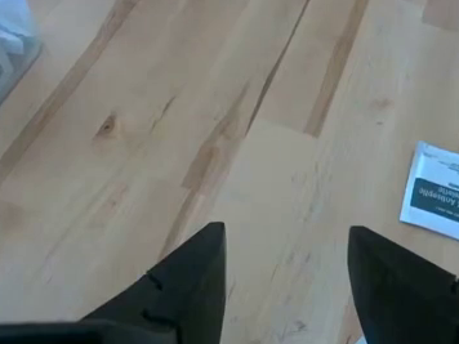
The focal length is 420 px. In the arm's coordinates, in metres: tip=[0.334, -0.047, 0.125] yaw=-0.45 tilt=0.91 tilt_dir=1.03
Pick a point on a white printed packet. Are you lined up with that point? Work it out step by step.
White printed packet: pixel (446, 205)
Going straight down, the gripper lands at: (249, 332)
Gap right in the picture ~ 0.116 m
Gap up in the picture ~ 0.070 m
Picture right, in the arm's axes = (cos(yaw), sin(yaw)) = (cos(-0.45), sin(-0.45)) = (0.900, -0.435)
Picture up, in the arm's axes = (-sin(yaw), cos(yaw)) = (0.435, 0.900)
Move = gap right * picture right + gap up * picture up = 0.116 * (0.900, -0.435) + 0.070 * (0.435, 0.900) = (0.135, 0.013) m
New position = tip + move = (0.334, -0.047) + (0.135, 0.013) = (0.469, -0.034) m
Distance to move = sqrt(0.135**2 + 0.013**2) = 0.136 m
Lined up (within 0.02 m)? 0.136 >= 0.02, so no
